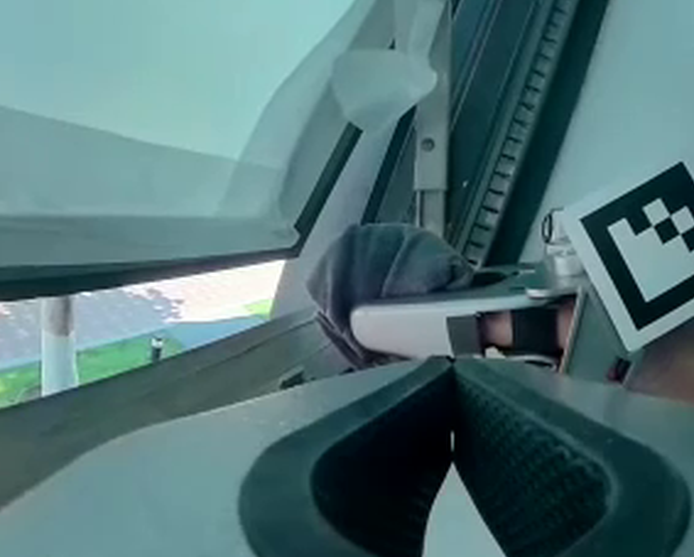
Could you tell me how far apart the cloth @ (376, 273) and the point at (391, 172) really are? 6.8 inches or so.
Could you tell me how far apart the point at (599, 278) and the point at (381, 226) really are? 4.9 inches or so.
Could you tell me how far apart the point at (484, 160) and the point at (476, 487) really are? 9.6 inches or so.
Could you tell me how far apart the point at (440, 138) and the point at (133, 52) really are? 9.1 inches or so.
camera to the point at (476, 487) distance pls 3.3 inches from the camera.
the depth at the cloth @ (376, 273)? Depth: 8.2 inches.
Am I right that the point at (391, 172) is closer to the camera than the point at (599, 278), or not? nope
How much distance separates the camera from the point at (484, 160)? Somewhere near 10.5 inches.
